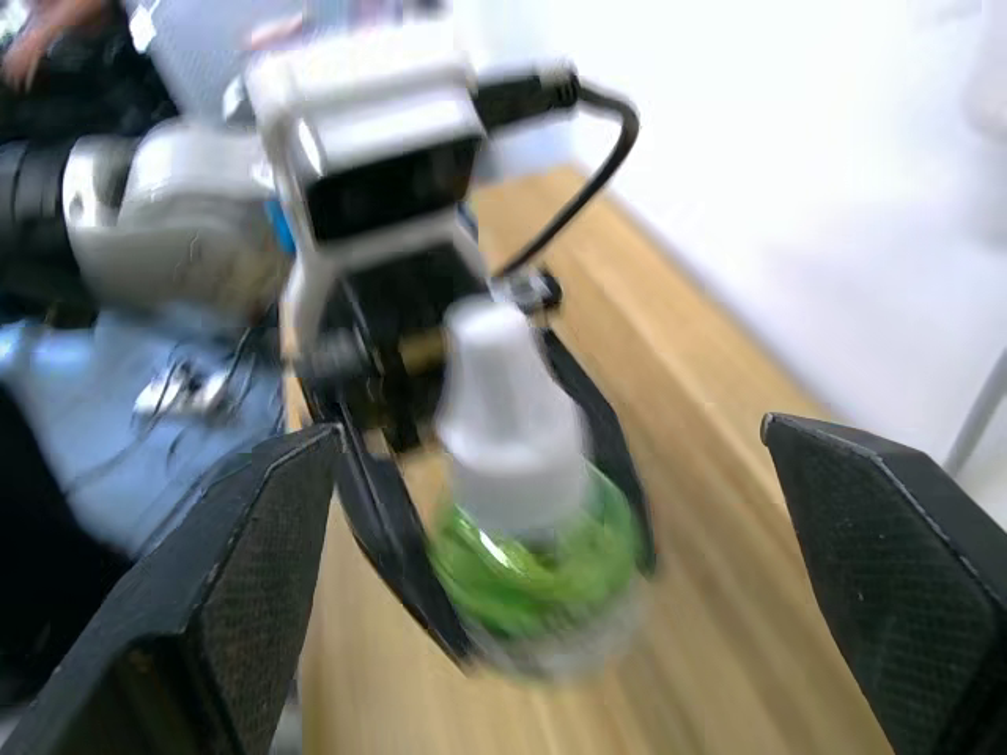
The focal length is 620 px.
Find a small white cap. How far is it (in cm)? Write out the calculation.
Location: (512, 433)
Opposite edges: (437, 432), (572, 400)
Apparent size = √((572 - 437)² + (432 - 400)²) = 139 px
Physical size ≈ 2.6 cm
Depth = focal length × physical size / apparent size = 620 × 2.6 / 139 = 11.6 cm
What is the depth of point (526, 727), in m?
0.247
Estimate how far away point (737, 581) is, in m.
0.274
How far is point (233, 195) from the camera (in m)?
0.217
